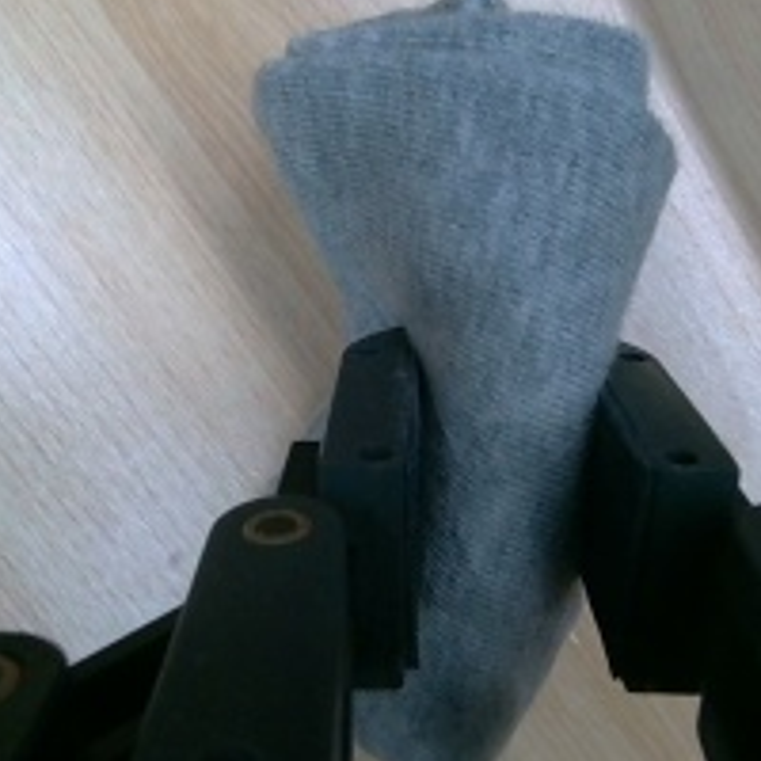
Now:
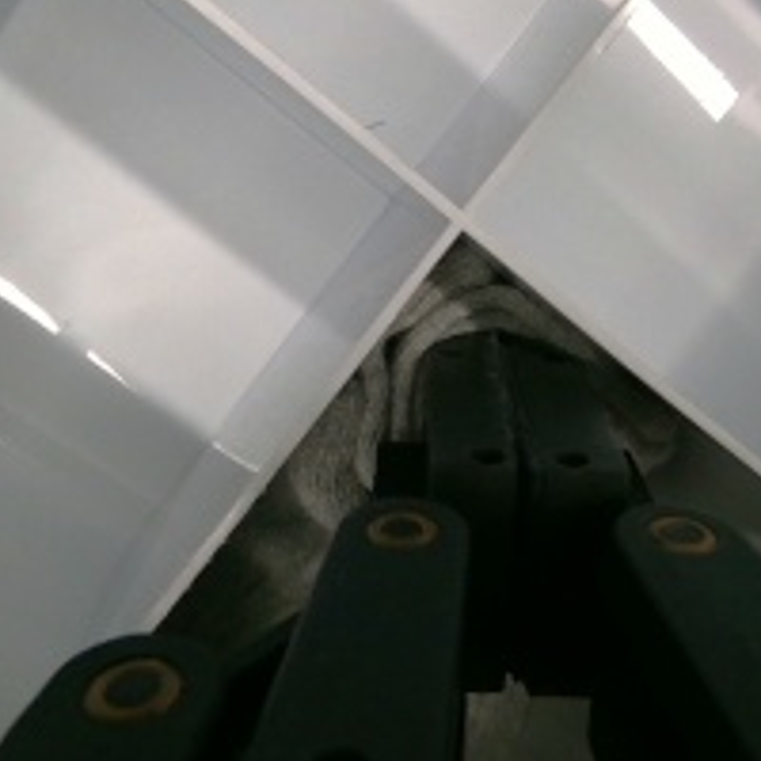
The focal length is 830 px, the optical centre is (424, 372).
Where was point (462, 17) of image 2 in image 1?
out of view
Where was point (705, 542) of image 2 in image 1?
on the gripper
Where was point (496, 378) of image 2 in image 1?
on the gripper
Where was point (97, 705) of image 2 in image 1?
on the gripper
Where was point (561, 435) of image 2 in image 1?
on the gripper
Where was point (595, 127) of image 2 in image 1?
out of view
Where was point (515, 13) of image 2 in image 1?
out of view
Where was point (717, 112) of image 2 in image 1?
out of view
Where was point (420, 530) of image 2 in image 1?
on the gripper
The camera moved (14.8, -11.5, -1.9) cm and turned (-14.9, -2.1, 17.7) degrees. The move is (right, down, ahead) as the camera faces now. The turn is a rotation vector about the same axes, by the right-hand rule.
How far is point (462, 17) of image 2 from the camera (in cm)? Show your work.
Same point in image 1: out of view, so can't triangulate
Depth: about 12.9 cm
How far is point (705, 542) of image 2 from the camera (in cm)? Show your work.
Same point in image 1: it moves with the camera, so can't triangulate
Depth: about 6.9 cm
